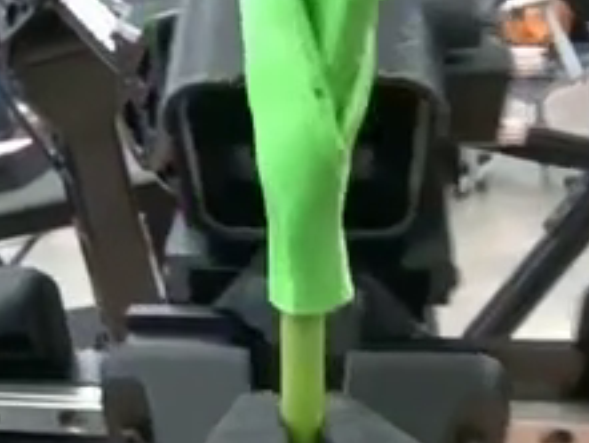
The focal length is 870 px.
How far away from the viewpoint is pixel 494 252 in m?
3.223

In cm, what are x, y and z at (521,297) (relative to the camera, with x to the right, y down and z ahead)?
(14.9, 5.2, 59.0)

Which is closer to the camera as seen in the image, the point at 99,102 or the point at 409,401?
the point at 409,401

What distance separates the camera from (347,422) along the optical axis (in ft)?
0.308

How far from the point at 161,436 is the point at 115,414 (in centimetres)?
1.2

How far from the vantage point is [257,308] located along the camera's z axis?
180 millimetres

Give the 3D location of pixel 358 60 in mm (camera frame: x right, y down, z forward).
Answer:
(6, -16, 90)

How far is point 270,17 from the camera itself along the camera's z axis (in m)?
0.089

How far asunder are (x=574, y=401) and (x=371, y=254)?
0.050 meters

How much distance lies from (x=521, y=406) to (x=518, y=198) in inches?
141.44

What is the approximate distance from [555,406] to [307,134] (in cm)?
10.9

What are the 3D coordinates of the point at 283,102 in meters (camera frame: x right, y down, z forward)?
(-0.001, -0.012, 0.090)

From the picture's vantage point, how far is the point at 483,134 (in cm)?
17.9

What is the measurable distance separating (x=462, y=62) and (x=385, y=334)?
0.055m

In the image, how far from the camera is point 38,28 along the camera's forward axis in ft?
1.629

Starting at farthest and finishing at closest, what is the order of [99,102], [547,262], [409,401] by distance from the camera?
[547,262] → [99,102] → [409,401]

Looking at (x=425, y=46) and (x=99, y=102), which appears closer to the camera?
(x=425, y=46)

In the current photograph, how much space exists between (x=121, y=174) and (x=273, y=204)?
46.5cm

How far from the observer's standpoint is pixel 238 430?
90 mm

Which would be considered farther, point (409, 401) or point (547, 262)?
point (547, 262)

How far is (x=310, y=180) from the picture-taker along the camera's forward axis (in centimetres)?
9.1

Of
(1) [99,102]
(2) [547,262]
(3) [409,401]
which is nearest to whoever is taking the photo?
(3) [409,401]

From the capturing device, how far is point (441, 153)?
172 millimetres
